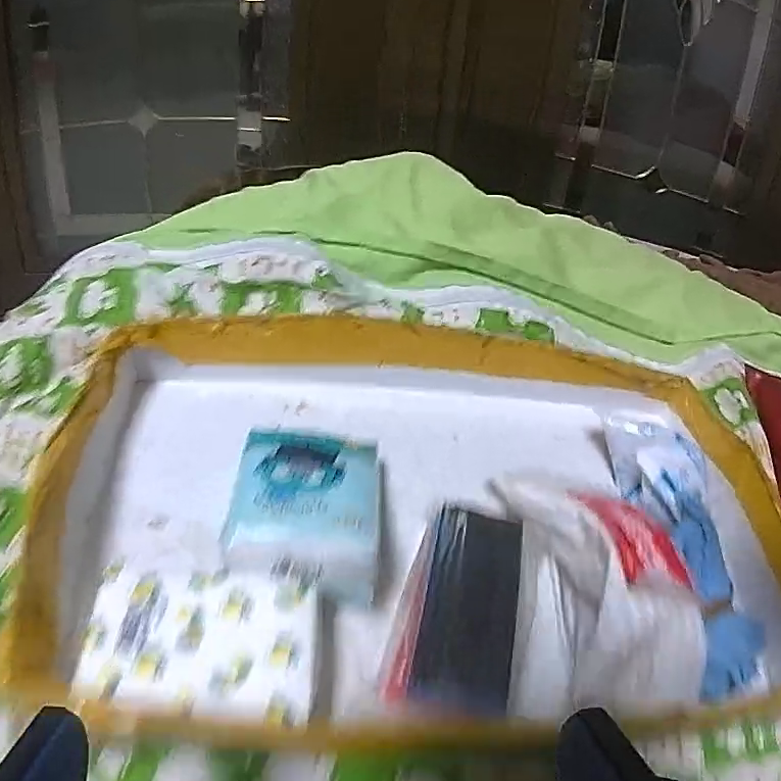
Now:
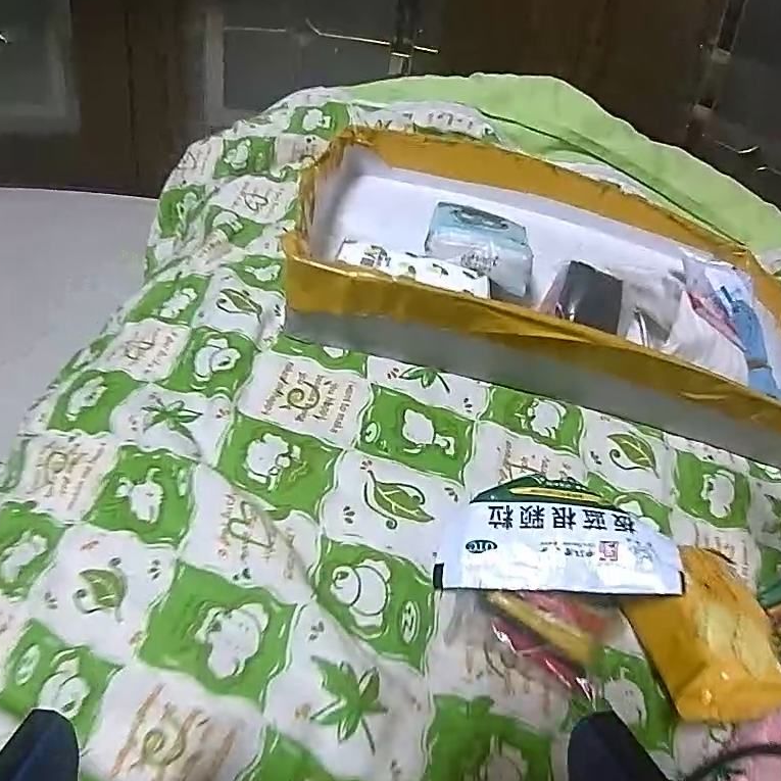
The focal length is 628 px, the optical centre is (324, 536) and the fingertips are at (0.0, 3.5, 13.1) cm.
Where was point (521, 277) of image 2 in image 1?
[363, 581]
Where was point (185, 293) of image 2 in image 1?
out of view
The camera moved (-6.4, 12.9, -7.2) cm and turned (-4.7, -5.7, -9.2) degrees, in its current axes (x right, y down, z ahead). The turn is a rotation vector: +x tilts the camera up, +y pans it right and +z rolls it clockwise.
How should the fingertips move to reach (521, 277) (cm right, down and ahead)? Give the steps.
Same point in image 1: (363, 581)
Lens distortion: too large to triangulate
Estimated depth ≈ 28.0 cm
Right of the camera ≈ 9.7 cm
Down from the camera ≈ -12.8 cm
From the fingertips = (right, down, depth) - fingertips = (9.7, -12.8, 28.0) - (0.0, 3.5, 13.1) = (9.7, -16.3, 14.9) cm
If I closed now, would that point be between the fingertips? no
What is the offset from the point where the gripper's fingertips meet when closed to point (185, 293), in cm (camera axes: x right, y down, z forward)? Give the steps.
Same point in image 1: out of view, so can't triangulate
Estimated depth ≈ 30.0 cm
Right of the camera ≈ -7.1 cm
Down from the camera ≈ -12.5 cm
From the fingertips = (right, down, depth) - fingertips = (-7.1, -12.5, 30.0) - (0.0, 3.5, 13.1) = (-7.1, -16.0, 16.9) cm
If I closed now, would that point be between the fingertips? no
